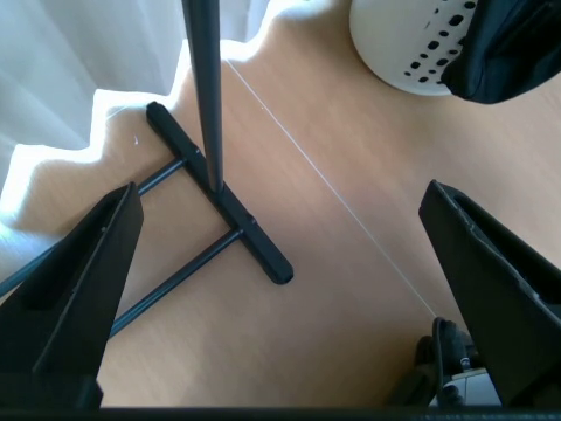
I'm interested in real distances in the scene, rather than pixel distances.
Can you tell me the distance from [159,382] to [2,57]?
52.0cm

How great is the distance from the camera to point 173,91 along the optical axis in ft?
2.396

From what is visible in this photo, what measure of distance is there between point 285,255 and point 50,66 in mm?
470

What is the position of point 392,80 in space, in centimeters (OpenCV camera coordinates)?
(21.1, -25.0, 75.0)

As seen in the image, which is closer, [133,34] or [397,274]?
[133,34]

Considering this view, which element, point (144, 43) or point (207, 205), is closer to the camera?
point (144, 43)

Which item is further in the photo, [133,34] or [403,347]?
[403,347]

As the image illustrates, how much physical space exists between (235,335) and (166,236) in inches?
8.32

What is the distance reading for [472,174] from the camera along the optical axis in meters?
0.795

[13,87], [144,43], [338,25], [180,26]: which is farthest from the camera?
[338,25]

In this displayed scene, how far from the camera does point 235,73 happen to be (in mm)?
765

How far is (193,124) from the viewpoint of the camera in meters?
0.729

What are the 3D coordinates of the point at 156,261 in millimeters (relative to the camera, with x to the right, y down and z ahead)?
(-222, 90, 667)

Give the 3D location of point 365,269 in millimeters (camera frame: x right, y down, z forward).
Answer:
(153, 108, 720)

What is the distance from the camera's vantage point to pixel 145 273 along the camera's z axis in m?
0.660

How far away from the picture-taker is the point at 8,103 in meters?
0.473

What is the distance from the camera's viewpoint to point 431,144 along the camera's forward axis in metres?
0.795

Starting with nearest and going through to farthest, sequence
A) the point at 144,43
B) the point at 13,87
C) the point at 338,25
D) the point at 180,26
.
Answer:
1. the point at 13,87
2. the point at 144,43
3. the point at 180,26
4. the point at 338,25

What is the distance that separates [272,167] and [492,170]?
0.448m

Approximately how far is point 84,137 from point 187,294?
12.67 inches

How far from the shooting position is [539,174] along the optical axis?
32.19 inches

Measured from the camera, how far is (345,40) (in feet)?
2.675

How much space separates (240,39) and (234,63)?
0.050 meters
